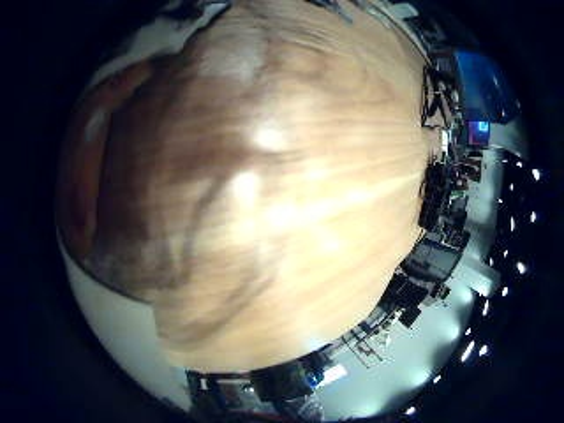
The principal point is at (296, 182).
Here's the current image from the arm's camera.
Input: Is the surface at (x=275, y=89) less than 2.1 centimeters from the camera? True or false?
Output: False
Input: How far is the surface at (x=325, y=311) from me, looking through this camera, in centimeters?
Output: Around 9.5 centimeters
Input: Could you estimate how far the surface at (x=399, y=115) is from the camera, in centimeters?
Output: Around 7.3 centimeters
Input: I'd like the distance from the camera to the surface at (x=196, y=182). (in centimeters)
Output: Around 3.8 centimeters
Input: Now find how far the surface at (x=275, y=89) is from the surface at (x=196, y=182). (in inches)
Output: Around 1.7 inches
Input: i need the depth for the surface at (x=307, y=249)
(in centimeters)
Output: Around 6.4 centimeters
